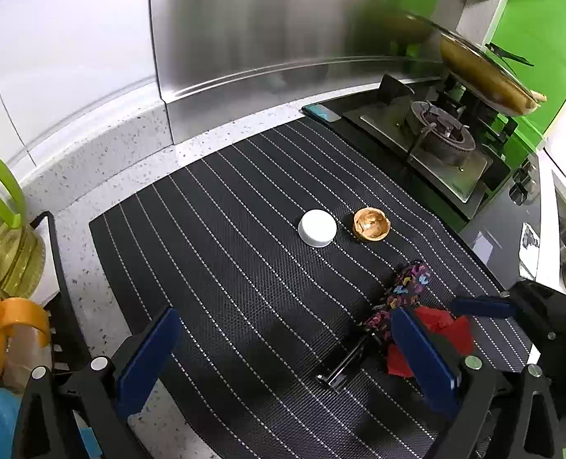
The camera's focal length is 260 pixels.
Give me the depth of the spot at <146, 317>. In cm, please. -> The spot at <146, 317> is at a depth of 16.6cm.
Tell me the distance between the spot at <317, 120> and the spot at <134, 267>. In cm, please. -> Going straight from the spot at <317, 120> to the spot at <134, 267> covers 28.5cm.
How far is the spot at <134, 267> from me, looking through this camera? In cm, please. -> From the viewpoint of this photo, the spot at <134, 267> is 18.7cm away.
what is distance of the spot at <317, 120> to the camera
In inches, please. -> The spot at <317, 120> is at a depth of 12.8in.
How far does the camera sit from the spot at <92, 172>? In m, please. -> The camera is separated from the spot at <92, 172> by 0.213m.
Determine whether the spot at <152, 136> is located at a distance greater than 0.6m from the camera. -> no
